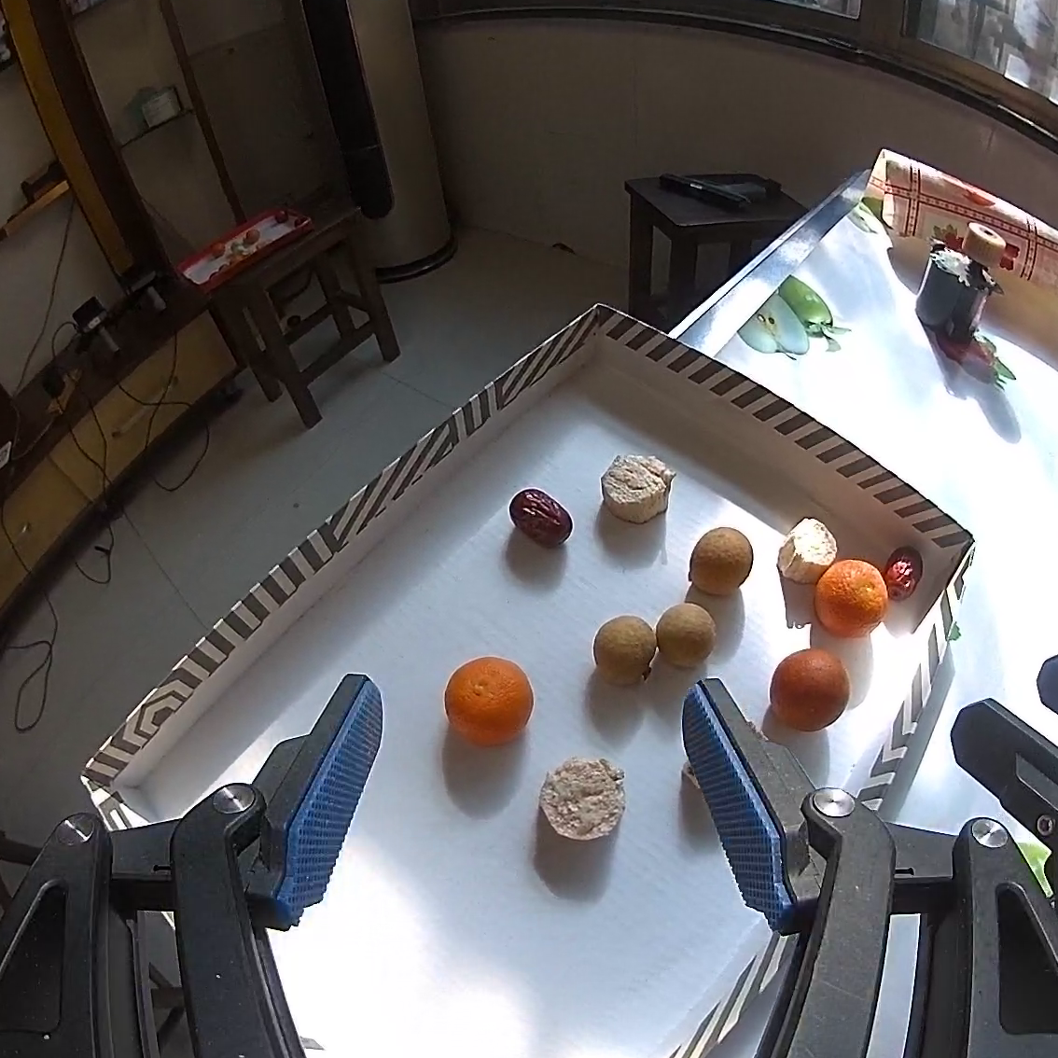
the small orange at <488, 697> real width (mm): 31
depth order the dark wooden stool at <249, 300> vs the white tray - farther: dark wooden stool
